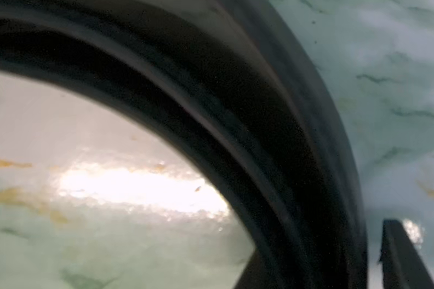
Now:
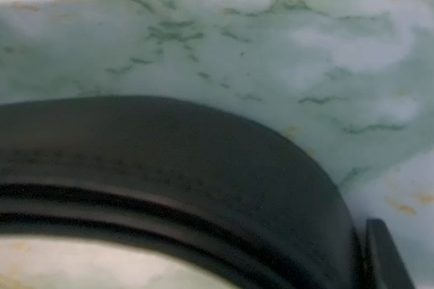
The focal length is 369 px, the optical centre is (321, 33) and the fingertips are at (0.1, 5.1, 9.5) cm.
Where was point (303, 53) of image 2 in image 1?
[370, 33]
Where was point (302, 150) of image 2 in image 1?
[351, 122]
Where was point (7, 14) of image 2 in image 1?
out of view
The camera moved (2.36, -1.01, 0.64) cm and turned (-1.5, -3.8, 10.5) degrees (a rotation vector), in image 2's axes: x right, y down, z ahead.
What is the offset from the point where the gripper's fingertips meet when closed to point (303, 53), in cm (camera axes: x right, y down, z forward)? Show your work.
In image 1: (370, 33)
Lens distortion: small
With the camera's turn undone = (370, 33) rotated by (1.5, 3.8, -10.5) degrees = (393, 12)
Disparity in x = 393 - 303 = 90 px
Pixels from centre = 393 - 321 = 72 px
Depth = (focal length * move right - pixels from centre * move ahead) / disparity = (369 * 2.36 - 72 * 0.64) / 90 = (870.84 - 46.08) / 90 = 824.76 / 90 = 9.2 cm
Right of the camera = (x - centre x) * depth / focal length = (303 - 321) * 9.2 / 369 = -0.4 cm
Down from the camera = (y - centre y) * depth / focal length = (53 - 33) * 9.2 / 369 = 0.5 cm
Offset = (right, down, depth) - fingertips = (-0.4, 0.5, 9.2) - (0.1, 5.1, 9.5) = (-0.5, -4.6, -0.3) cm
Between the fingers? no
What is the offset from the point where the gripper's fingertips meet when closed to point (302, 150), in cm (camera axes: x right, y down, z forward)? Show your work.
In image 1: (351, 122)
Lens distortion: small
With the camera's turn undone = (351, 122) rotated by (1.5, 3.8, -10.5) degrees = (390, 103)
Disparity in x = 390 - 302 = 88 px
Pixels from centre = 390 - 321 = 69 px
Depth = (focal length * move right - pixels from centre * move ahead) / disparity = (369 * 2.36 - 69 * 0.64) / 88 = (870.84 - 44.16) / 88 = 826.68 / 88 = 9.4 cm
Right of the camera ~ -0.5 cm
Down from the camera ~ 2.8 cm
Offset = (right, down, depth) - fingertips = (-0.5, 2.8, 9.4) - (0.1, 5.1, 9.5) = (-0.6, -2.3, -0.1) cm
Between the fingers? no
